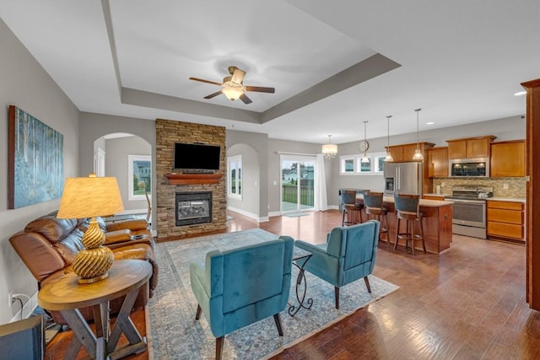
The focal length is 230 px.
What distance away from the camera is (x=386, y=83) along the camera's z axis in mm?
3137

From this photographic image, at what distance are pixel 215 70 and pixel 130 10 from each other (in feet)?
4.21

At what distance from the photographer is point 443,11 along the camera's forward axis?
181 cm

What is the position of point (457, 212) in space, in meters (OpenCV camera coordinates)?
(4.36, 0.76, 5.26)

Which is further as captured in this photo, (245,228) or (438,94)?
(245,228)

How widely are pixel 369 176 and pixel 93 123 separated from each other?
7879 millimetres

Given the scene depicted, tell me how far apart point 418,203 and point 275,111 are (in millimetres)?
3297

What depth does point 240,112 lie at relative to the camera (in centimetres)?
528

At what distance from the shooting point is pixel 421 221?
4.09 meters

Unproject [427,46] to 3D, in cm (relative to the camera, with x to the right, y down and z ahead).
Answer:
(159, -135, 229)

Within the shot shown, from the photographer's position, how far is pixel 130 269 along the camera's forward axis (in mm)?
1754

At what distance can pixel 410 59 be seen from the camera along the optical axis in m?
2.52

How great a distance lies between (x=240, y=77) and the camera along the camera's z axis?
3.02 metres

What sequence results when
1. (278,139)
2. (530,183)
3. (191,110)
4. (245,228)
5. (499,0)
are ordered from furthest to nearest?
(278,139), (245,228), (191,110), (530,183), (499,0)

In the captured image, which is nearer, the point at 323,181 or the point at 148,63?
the point at 148,63

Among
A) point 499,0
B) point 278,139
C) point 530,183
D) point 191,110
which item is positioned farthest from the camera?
point 278,139

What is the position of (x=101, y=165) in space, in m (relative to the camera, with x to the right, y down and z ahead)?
(-5.26, -0.45, 7.08)

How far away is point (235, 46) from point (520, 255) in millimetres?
5683

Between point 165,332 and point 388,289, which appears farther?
point 388,289

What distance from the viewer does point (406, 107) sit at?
429 centimetres

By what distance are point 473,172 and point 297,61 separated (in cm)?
513

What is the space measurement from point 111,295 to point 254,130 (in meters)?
5.28

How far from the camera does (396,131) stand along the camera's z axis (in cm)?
649
